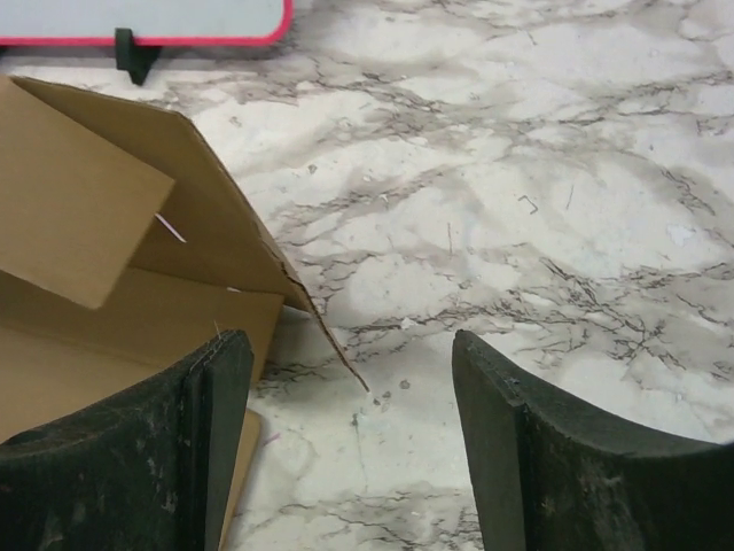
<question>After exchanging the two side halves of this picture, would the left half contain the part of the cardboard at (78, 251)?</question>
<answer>no</answer>
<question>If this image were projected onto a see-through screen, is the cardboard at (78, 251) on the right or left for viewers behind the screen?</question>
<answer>right</answer>
